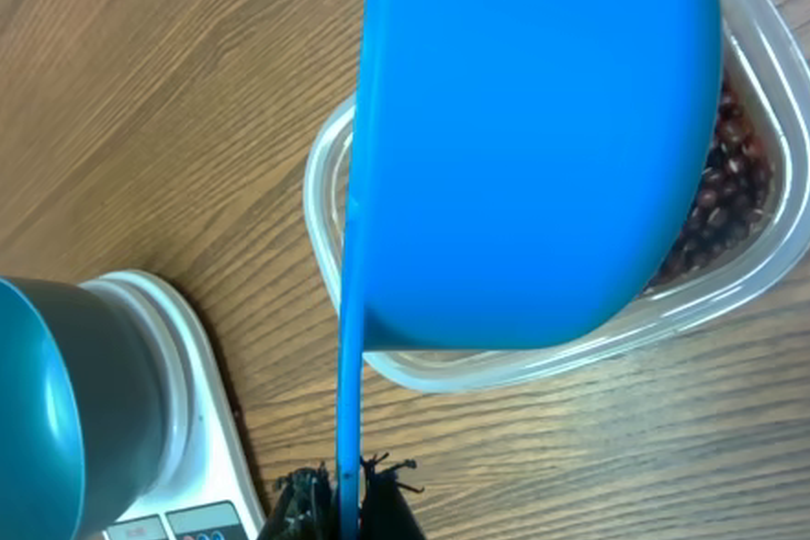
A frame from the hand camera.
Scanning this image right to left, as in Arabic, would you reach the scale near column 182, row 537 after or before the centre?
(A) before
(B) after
B
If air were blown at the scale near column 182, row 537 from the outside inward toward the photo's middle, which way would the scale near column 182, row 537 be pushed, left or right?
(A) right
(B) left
A
